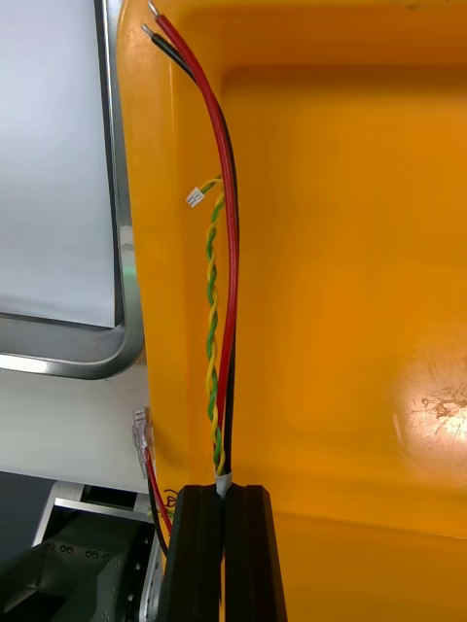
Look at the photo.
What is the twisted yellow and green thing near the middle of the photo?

A twisted pair of wires

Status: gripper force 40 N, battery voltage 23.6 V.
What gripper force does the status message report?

The reported gripper force is 40 N.

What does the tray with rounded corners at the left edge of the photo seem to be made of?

It seems to be made of shiny metal.

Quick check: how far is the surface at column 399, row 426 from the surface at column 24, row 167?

245 millimeters

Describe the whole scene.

A dark gripper at the bottom holds a bundle of wires over a large orange plastic tray. Part of a metal tray with a pale sheet-like surface inside is on the left. Below it are a light surface, a clear connector with wires and some dark equipment.

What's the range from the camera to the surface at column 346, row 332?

202 millimeters

